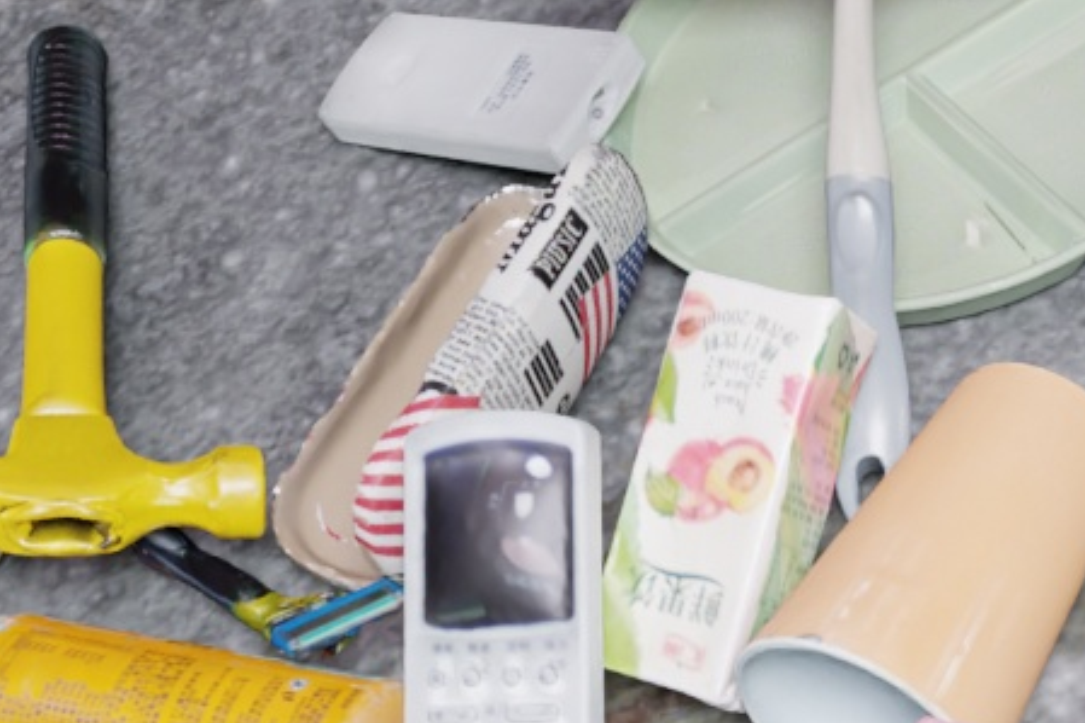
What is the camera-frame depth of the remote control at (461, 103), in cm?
82.2
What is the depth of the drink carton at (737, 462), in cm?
65.9
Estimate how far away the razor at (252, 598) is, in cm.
70.2
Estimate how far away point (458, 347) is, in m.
0.680
